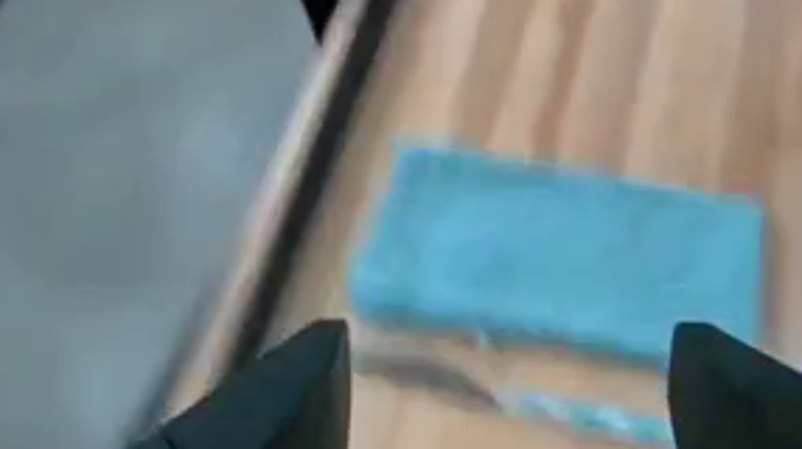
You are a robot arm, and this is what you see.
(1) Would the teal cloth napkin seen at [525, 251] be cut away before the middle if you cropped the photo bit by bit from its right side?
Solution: Yes.
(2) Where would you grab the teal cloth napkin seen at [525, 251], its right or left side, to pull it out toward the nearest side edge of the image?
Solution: Right.
